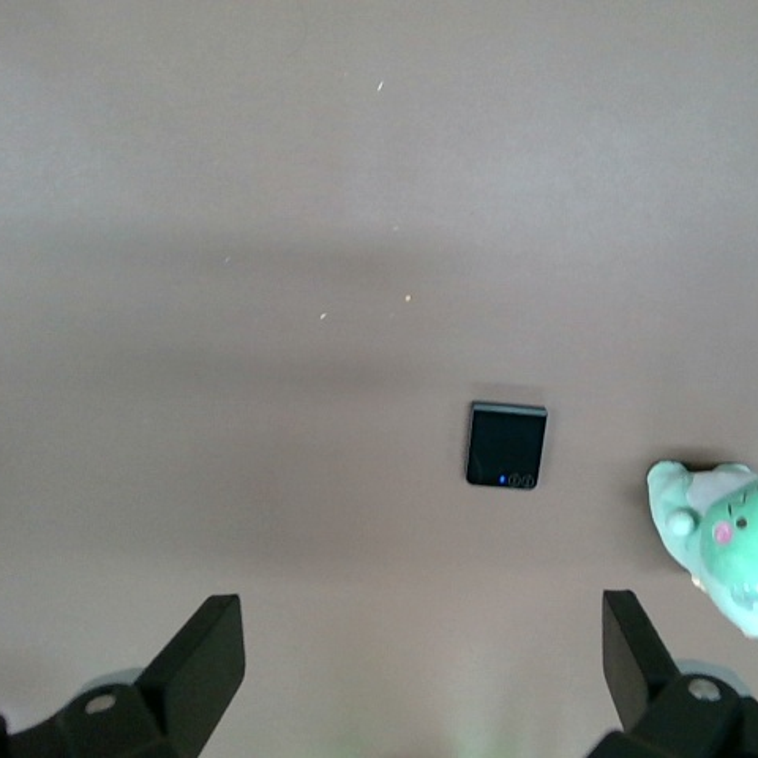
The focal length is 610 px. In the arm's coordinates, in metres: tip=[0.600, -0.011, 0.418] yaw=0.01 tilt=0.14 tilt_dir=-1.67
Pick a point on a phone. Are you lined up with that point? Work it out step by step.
Phone: at (504, 446)
Going straight down, the gripper lands at: (453, 332)
Gap right in the picture ≈ 0.049 m
Gap up in the picture ≈ -0.109 m
Picture right, in the arm's axes = (cos(yaw), sin(yaw)) = (cos(0.01), sin(0.01)) = (1.000, 0.010)
Picture up, in the arm's axes = (-sin(yaw), cos(yaw)) = (-0.010, 1.000)
Move = gap right * picture right + gap up * picture up = 0.049 * (1.000, 0.010) + (-0.109) * (-0.010, 1.000) = (0.050, -0.109) m
Goal = tip + move = (0.600, -0.011) + (0.050, -0.109) = (0.650, -0.120) m
Length of the move = sqrt(0.050^2 + (-0.109)^2) = 0.120 m
Lined up (within 0.02 m)? 0.120 >= 0.02, so no
